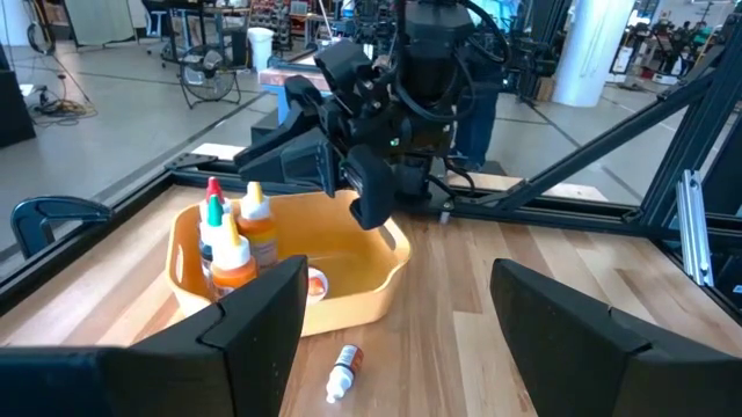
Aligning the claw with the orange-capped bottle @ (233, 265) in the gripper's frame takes 11.8 centimetres to the left and 8.2 centimetres down.
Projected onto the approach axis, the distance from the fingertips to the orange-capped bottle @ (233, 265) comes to 16.0 centimetres.
